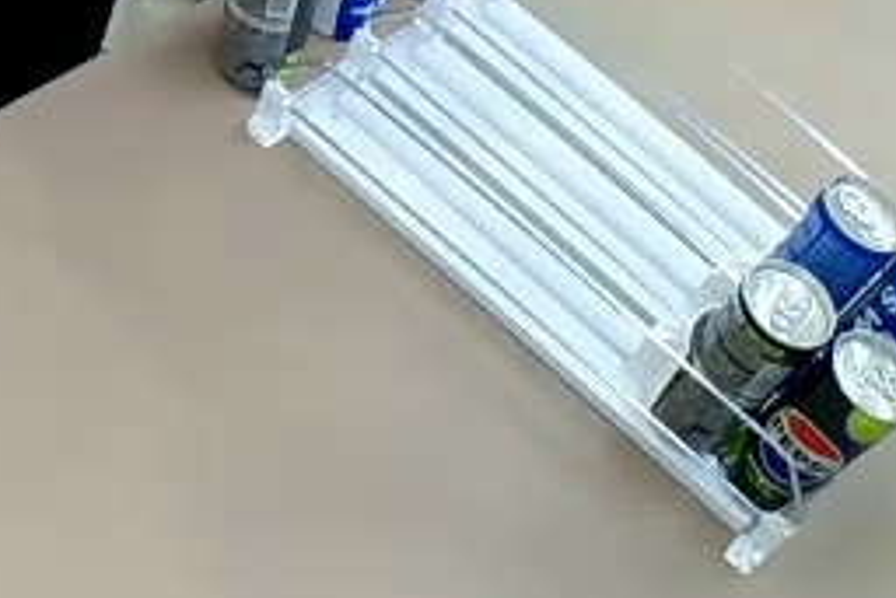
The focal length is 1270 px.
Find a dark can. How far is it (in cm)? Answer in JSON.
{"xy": [771, 326], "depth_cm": 60.2}
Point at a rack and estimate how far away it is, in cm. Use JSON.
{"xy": [593, 211], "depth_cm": 76.4}
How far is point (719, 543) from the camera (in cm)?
68.0
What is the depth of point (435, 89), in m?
0.773
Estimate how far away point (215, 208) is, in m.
0.675
